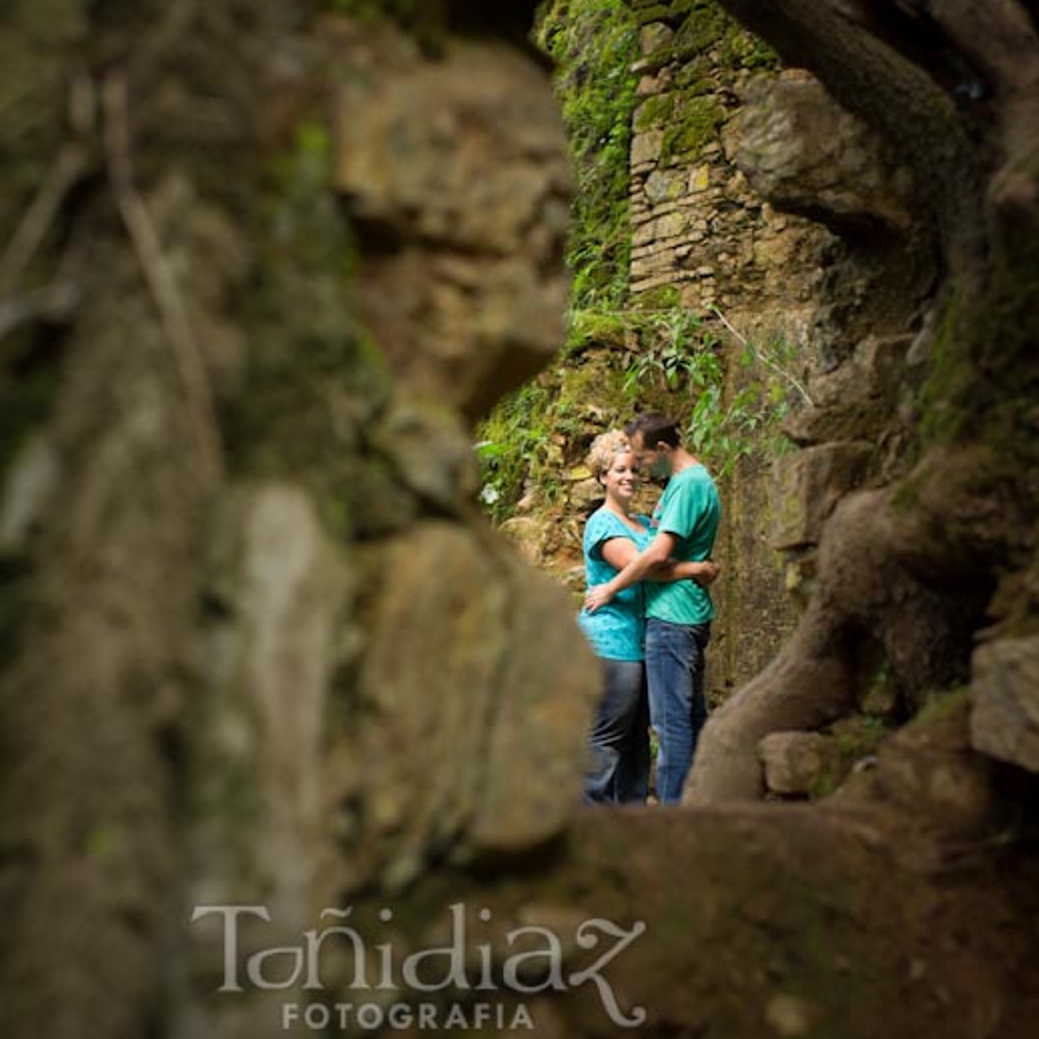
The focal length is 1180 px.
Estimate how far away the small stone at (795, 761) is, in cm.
318.2
